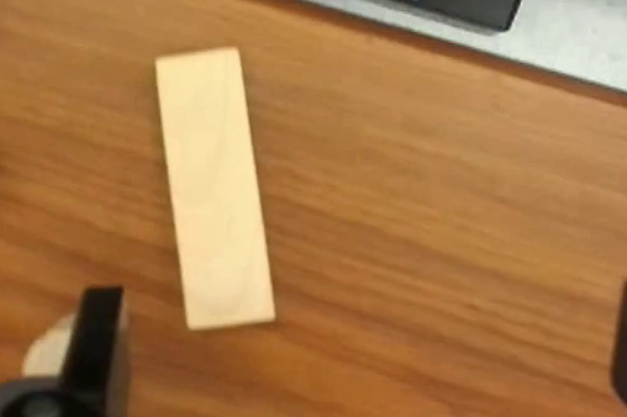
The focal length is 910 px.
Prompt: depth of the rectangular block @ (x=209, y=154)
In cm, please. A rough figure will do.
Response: It's 32cm away.

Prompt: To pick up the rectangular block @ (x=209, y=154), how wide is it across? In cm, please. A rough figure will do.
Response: Approximately 3cm.

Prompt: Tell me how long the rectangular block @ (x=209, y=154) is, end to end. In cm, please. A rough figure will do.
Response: It measures roughly 10cm.

